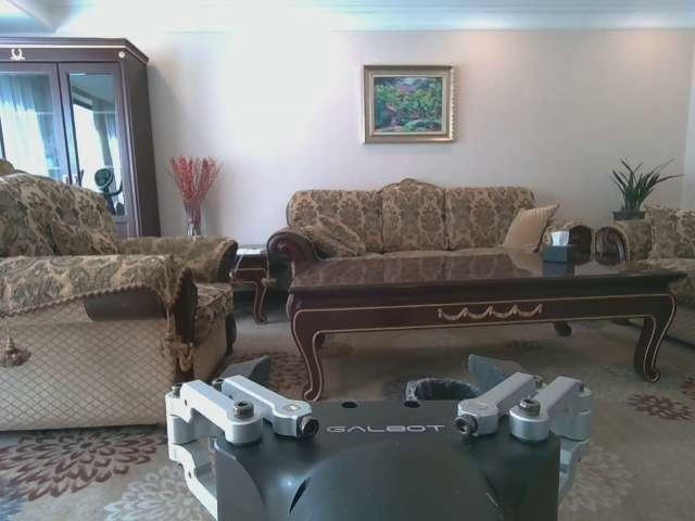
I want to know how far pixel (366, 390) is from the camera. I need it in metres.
Approximately 1.913 m
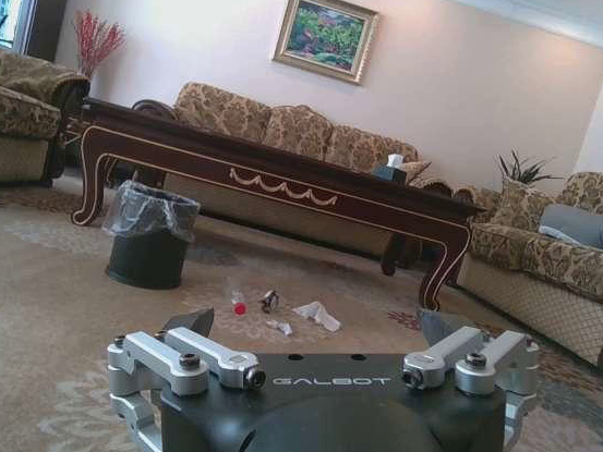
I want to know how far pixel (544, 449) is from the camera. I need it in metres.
Approximately 0.892 m
